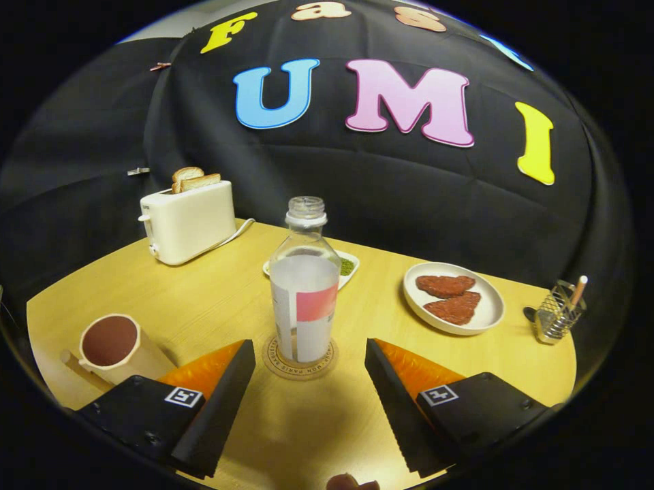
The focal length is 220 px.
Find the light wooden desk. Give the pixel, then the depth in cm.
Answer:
(199, 299), 30.6 cm

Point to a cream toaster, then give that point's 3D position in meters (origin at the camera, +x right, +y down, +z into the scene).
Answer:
(189, 221), at (-0.284, -0.059, 0.397)

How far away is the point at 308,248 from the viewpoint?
5.72 inches

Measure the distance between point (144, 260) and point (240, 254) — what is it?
272 millimetres

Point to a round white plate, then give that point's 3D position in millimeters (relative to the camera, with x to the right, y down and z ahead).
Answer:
(488,309), at (271, 118, 283)

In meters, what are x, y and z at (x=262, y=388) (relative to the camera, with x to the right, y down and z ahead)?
(-0.062, 0.162, 0.170)

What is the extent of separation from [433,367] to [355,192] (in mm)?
552

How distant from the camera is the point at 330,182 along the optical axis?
23.71 inches

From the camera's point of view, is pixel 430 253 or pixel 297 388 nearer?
pixel 297 388

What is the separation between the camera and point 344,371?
0.654 ft

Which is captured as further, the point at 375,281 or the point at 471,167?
the point at 471,167

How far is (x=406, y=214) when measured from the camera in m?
0.566

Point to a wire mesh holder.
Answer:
[558, 314]

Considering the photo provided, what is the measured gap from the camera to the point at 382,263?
1.467 ft

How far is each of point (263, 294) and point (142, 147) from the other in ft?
3.545

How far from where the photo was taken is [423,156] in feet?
1.606

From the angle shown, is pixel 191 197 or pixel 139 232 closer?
pixel 191 197

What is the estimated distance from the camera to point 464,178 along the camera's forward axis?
0.473 meters

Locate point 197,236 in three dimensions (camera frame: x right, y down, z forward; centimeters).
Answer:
(-28.2, -2.4, 42.9)

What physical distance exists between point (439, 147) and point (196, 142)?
83.9 centimetres

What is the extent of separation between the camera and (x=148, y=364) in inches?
4.38
